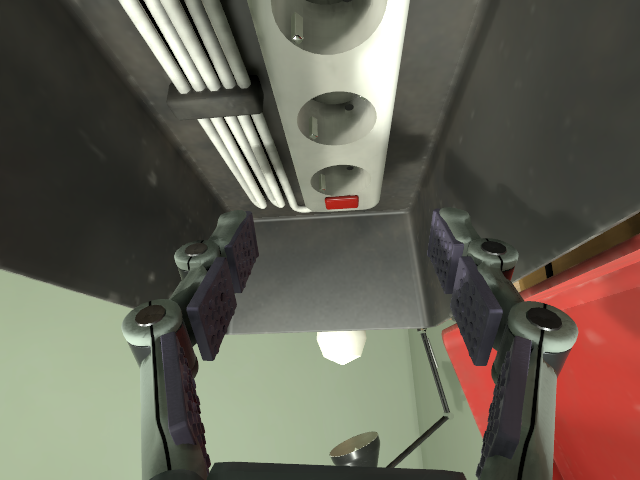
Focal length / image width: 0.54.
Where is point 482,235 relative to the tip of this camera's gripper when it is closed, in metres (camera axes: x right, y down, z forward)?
(0.080, -0.006, 0.052)

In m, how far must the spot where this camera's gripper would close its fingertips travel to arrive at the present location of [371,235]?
0.227

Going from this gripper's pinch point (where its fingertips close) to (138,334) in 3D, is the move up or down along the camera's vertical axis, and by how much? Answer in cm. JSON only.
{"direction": "down", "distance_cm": 2.0}

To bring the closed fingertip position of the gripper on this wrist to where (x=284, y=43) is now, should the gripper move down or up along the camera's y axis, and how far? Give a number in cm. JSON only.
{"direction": "up", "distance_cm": 7.7}

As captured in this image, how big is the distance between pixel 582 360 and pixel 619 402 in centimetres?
2.7

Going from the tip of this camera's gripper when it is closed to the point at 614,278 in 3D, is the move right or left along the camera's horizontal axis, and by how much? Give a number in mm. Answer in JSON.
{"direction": "right", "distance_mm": 137}

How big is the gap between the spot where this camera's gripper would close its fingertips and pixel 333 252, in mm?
220

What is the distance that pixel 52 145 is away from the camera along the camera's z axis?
0.149 meters

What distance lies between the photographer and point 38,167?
0.142m

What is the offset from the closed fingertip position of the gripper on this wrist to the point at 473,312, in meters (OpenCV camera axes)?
(0.036, 0.017, -0.038)

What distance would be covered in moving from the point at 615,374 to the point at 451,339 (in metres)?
0.134

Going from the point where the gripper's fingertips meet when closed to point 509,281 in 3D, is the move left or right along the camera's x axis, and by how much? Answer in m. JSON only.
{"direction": "right", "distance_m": 0.051}

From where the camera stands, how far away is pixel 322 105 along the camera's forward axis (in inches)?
7.83

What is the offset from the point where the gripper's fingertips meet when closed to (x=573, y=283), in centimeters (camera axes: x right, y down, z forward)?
(11.1, 1.7, 2.6)

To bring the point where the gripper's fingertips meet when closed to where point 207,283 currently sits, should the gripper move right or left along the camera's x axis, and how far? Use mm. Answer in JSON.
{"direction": "left", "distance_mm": 42}

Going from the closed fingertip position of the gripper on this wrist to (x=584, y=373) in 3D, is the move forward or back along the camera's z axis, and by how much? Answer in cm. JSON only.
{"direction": "forward", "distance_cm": 8.2}

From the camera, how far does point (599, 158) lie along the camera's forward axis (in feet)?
0.338

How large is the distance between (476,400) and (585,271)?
22.5 cm

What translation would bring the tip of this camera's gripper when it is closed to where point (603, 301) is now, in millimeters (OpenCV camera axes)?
(143, 30, 49)

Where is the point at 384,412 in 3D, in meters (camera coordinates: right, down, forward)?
(0.331, 0.885, 1.805)
